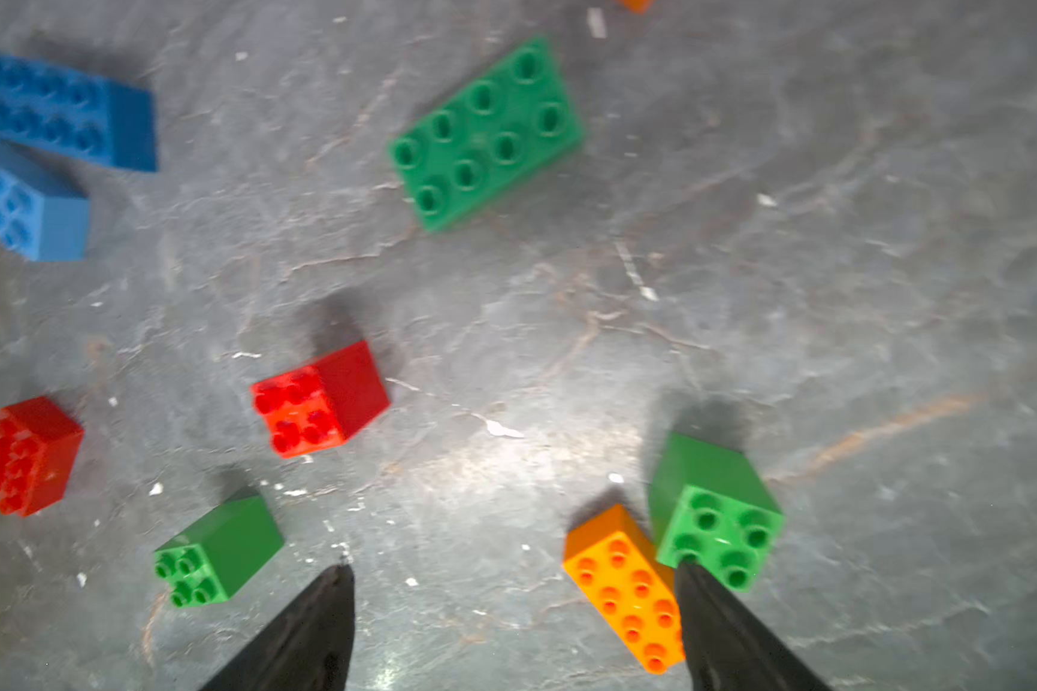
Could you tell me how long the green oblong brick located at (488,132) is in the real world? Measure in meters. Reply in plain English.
Best guess, 0.063 meters.
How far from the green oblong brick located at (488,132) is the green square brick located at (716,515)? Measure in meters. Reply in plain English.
About 0.143 meters, straight-line.
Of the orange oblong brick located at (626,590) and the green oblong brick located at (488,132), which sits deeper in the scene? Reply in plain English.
I think the orange oblong brick.
